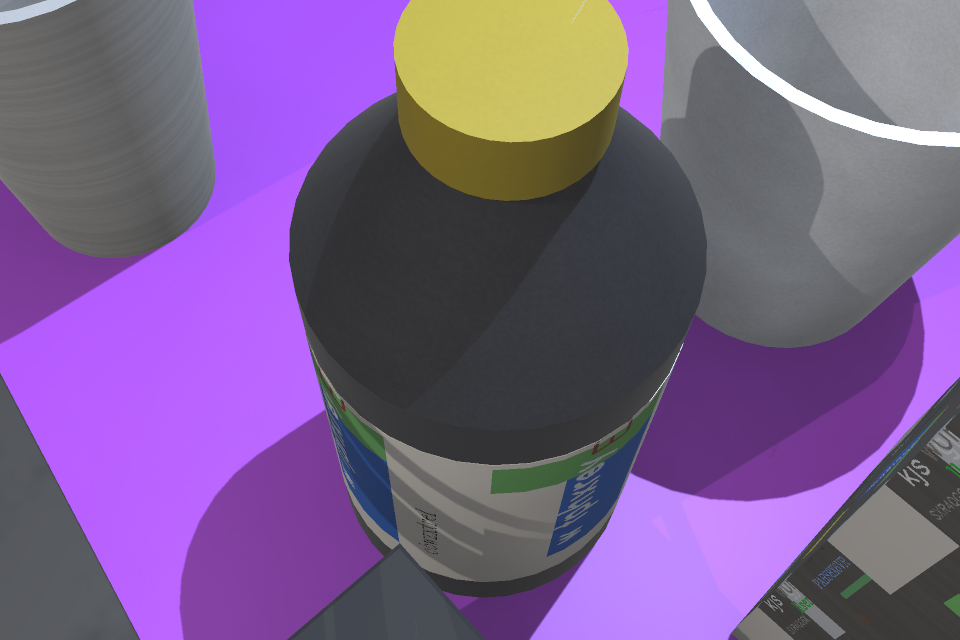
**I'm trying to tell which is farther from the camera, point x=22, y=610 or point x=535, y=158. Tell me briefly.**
point x=22, y=610

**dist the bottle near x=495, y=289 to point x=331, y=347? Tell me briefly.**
Close to 0.031m.

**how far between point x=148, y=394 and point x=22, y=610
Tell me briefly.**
Looks like 0.058m.

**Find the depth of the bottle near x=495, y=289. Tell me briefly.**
Estimated at 0.159m.

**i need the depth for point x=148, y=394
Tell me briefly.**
It's about 0.287m away.

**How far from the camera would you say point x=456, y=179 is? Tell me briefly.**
About 0.148m.

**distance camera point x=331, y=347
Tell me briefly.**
About 0.175m from the camera.

